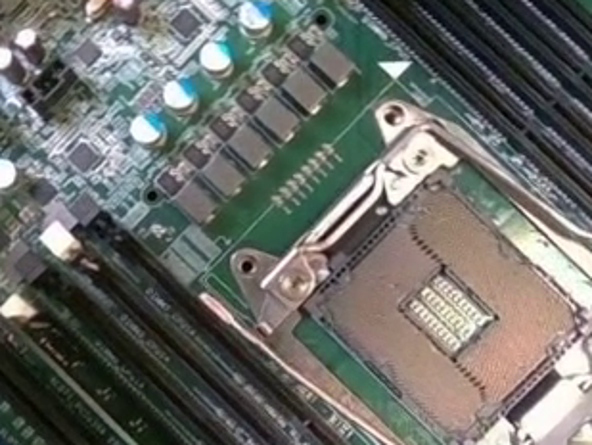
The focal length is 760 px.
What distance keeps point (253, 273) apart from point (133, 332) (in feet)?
0.120

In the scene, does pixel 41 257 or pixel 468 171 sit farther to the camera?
pixel 468 171

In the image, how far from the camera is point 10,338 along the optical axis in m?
0.200

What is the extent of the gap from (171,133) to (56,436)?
0.088 metres

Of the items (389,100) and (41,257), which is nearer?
(41,257)

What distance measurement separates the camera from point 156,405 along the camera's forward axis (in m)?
0.201

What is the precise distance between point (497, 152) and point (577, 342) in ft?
0.179

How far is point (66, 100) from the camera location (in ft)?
0.682

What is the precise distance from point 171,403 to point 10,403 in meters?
0.043

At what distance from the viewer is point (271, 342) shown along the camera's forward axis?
8.05 inches

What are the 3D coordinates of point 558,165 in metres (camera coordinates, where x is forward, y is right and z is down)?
(0.213, 0.067, -0.014)

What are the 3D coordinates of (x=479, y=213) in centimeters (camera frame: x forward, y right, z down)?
(21.1, 4.8, -0.2)

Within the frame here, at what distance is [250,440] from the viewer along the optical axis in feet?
0.663

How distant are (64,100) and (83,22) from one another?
0.023 m

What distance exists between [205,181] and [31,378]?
73mm

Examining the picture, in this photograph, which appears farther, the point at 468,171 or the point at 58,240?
the point at 468,171

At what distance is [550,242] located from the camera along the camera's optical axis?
0.703 ft

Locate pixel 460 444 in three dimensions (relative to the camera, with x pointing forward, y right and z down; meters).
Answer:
(0.203, 0.043, 0.059)

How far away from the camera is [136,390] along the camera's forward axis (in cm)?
20.0

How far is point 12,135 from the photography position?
20.6cm

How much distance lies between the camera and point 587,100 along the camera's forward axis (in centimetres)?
21.6
